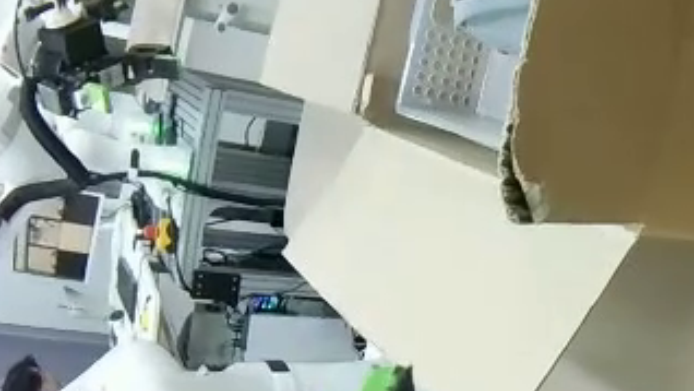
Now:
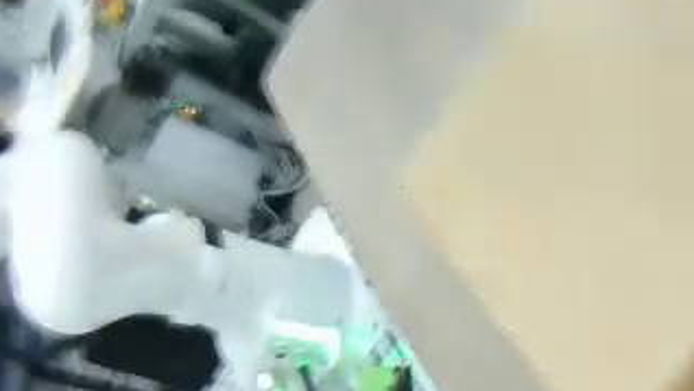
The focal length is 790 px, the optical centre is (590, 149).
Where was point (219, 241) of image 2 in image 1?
[286, 367]
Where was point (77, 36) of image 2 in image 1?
[139, 279]
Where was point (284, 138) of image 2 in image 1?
hidden
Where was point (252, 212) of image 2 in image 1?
hidden
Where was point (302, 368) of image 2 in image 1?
out of view
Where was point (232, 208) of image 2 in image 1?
hidden
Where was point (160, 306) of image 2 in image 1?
out of view
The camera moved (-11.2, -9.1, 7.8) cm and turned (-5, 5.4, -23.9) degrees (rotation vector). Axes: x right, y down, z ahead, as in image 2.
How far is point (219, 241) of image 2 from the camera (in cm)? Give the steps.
In image 1: (286, 367)
Lens distortion: too large to triangulate
Depth by eye ≈ 75.0 cm
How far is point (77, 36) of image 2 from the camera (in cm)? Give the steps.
In image 1: (139, 279)
Lens distortion: too large to triangulate
Depth by eye ≈ 197.8 cm
